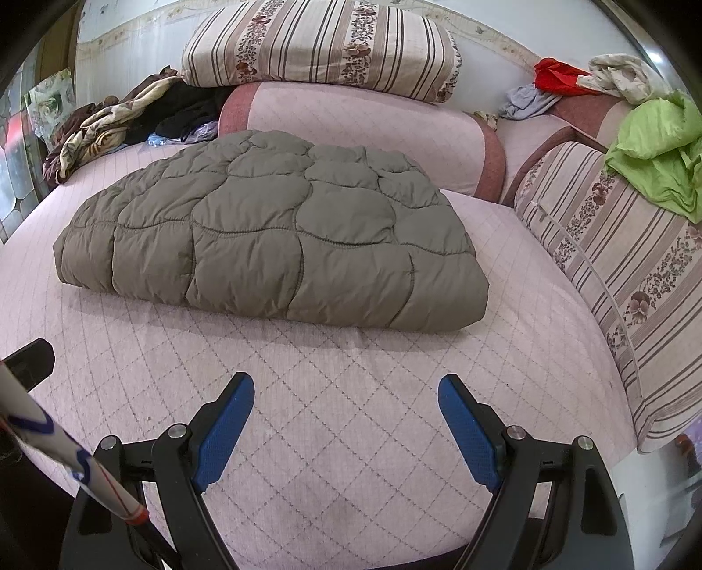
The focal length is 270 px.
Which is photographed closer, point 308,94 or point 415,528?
point 415,528

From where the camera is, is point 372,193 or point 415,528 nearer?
point 415,528

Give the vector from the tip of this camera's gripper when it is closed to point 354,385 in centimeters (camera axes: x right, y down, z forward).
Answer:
(0.6, 3.9, 11.1)

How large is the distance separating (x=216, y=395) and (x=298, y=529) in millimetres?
130

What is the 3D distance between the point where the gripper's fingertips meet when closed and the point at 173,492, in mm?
96

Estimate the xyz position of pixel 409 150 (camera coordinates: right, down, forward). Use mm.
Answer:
(157, -384, 589)

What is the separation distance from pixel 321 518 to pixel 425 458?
103 mm

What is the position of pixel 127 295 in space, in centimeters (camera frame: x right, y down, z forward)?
(-23.1, -0.8, 21.5)

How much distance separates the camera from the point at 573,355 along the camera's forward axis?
30.7 cm

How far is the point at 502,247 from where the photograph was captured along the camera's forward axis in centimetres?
48.2

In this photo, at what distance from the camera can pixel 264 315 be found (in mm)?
244

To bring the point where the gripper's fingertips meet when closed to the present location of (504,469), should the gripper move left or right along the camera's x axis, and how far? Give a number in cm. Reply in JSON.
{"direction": "right", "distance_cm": 4.6}

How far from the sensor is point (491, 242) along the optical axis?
48.3cm

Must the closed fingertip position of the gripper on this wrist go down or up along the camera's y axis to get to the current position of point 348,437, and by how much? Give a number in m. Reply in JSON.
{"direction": "down", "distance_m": 0.075}

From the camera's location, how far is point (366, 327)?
29.1 cm

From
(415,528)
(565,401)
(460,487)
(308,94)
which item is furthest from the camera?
(308,94)

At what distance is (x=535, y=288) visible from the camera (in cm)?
41.2

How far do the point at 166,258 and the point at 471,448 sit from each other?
256 millimetres

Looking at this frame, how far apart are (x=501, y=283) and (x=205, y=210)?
16.83 inches

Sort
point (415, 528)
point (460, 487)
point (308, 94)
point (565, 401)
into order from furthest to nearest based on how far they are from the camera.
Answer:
1. point (308, 94)
2. point (565, 401)
3. point (460, 487)
4. point (415, 528)

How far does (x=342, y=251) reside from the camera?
23.1cm

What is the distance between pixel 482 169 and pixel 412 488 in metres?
0.755

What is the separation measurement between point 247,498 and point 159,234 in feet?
0.769

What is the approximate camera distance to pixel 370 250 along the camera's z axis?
0.777 ft

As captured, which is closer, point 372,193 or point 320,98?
point 372,193

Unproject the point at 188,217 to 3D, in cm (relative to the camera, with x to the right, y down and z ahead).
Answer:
(-14.8, -8.0, 21.0)

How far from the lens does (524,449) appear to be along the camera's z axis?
61 millimetres
